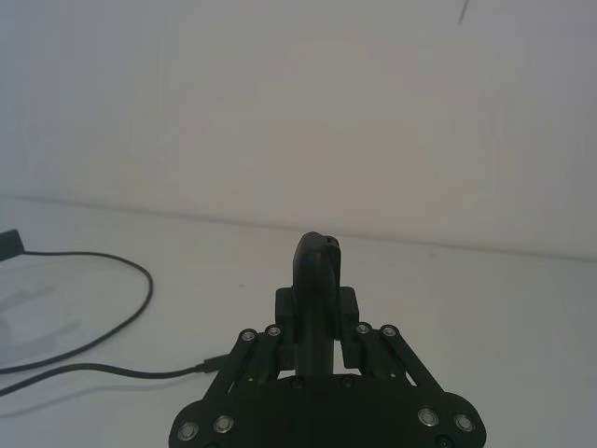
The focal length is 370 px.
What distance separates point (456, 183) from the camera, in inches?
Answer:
19.3 inches
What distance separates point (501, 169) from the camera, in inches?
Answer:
18.4 inches
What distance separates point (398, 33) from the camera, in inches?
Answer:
16.6 inches
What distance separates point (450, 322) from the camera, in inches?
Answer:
14.6 inches
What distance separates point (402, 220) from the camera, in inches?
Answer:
20.8 inches
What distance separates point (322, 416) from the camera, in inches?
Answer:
3.8 inches
